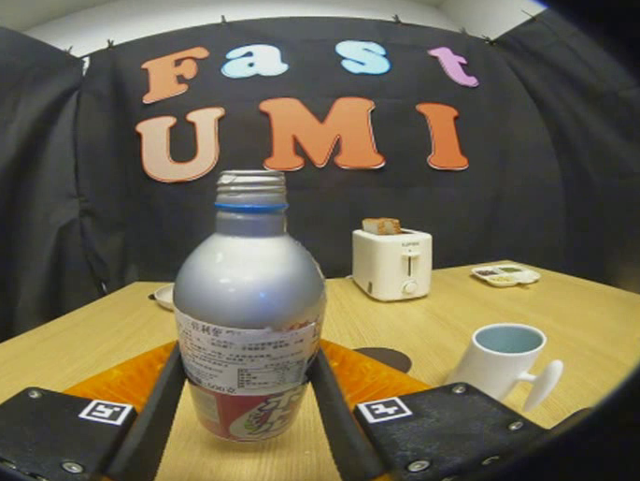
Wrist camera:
Locate the toaster with one point. [391, 262]
Give the pixel coordinates of the silver juice bottle. [249, 309]
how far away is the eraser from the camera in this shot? I can't spot any eraser.
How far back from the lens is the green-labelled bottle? I can't answer that: there isn't a green-labelled bottle in the photo.
What is the distance between the camera and pixel [71, 229]? 81.2 cm.
At what distance from the camera does pixel [130, 32] appear? 82.8 cm.
